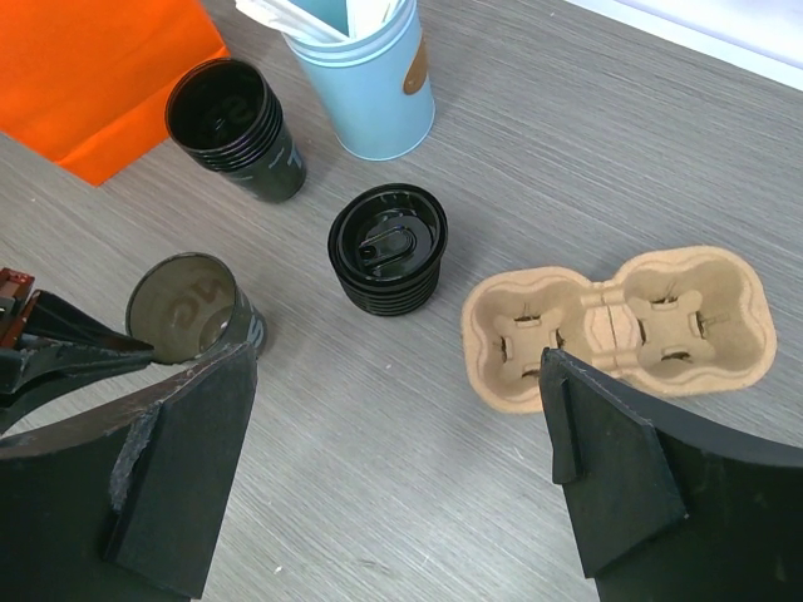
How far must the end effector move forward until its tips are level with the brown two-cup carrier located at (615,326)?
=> 13.0 centimeters more.
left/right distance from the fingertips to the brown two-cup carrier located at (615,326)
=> 15.5 centimeters right, roughly.
